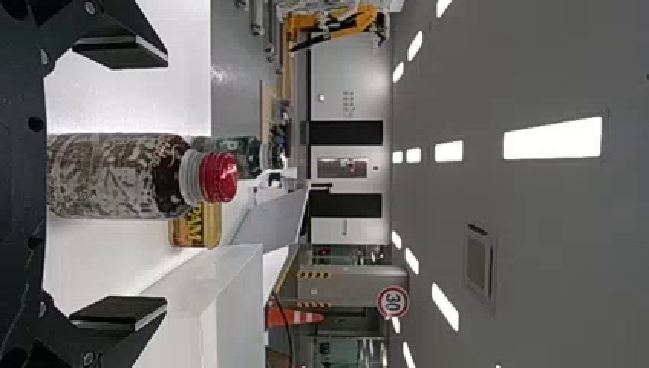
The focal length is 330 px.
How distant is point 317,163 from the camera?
6821 mm

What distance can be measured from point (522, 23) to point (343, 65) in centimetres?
463.8

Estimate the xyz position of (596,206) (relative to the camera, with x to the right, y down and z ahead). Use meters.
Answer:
(1.515, 0.134, 1.834)

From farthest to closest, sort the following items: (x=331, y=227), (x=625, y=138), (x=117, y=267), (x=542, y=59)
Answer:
(x=331, y=227), (x=542, y=59), (x=625, y=138), (x=117, y=267)

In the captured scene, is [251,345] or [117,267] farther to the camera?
[251,345]

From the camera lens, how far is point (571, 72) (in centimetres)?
206.2

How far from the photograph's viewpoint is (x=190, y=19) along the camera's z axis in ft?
1.564

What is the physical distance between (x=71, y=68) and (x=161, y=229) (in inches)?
7.90

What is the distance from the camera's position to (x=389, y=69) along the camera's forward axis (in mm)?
7162

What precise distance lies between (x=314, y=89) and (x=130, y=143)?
677.2 centimetres

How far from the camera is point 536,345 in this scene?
2322 millimetres

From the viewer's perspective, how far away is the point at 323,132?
6.723 m

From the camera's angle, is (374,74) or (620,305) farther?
(374,74)

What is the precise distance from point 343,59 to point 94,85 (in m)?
7.131

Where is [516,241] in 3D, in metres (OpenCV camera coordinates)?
(1.515, 0.469, 2.607)

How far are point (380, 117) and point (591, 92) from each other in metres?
5.310

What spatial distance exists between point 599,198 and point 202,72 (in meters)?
2.158

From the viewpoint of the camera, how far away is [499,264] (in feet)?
9.354

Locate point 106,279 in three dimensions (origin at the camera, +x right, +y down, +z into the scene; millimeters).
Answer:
(-201, 90, 302)

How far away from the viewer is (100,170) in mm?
215

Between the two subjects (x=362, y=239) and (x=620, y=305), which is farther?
(x=362, y=239)

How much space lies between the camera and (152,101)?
0.383 m

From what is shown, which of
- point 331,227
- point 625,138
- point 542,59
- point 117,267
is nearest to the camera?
point 117,267
